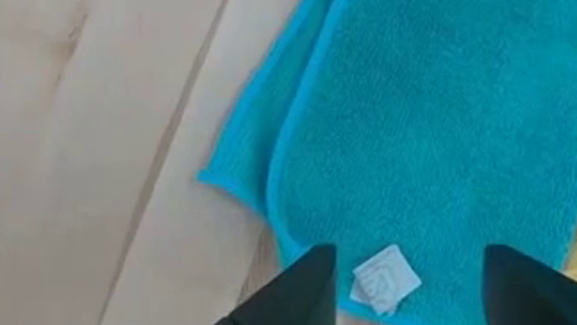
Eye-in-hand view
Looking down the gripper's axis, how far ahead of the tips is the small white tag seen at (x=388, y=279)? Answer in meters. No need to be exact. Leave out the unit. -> 0.11
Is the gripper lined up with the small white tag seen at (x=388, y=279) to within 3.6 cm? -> nope
